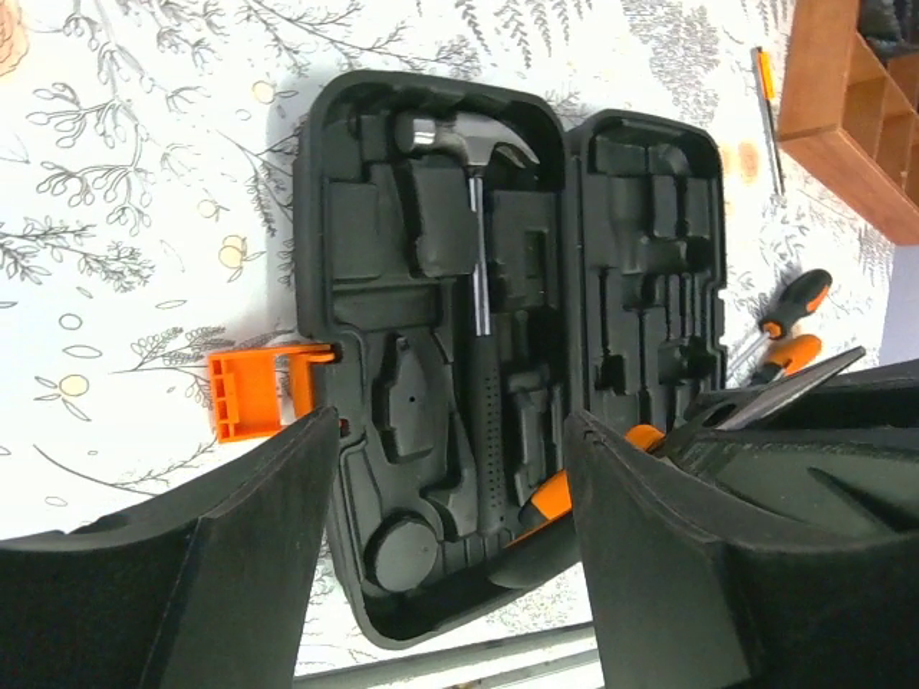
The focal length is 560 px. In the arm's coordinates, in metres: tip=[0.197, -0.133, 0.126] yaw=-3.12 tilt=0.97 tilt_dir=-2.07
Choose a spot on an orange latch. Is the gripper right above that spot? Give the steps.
Orange latch: pixel (246, 395)
Where the gripper would land: (317, 384)
Offset right in the picture ≈ -0.021 m
Offset up in the picture ≈ -0.006 m
Picture right, in the arm's axes = (cos(yaw), sin(yaw)) = (cos(-3.12), sin(-3.12)) = (-1.000, -0.022)
Picture up, in the arm's axes = (-sin(yaw), cos(yaw)) = (0.022, -1.000)
Move = offset right * picture right + offset up * picture up = -0.021 * (-1.000, -0.022) + (-0.006) * (0.022, -1.000) = (0.021, 0.006) m
Goal = tip + move = (0.197, -0.133) + (0.021, 0.006) = (0.218, -0.127) m
Length of the move = sqrt(0.021^2 + 0.006^2) = 0.022 m
Lined up (within 0.02 m)? 0.022 >= 0.02, so no
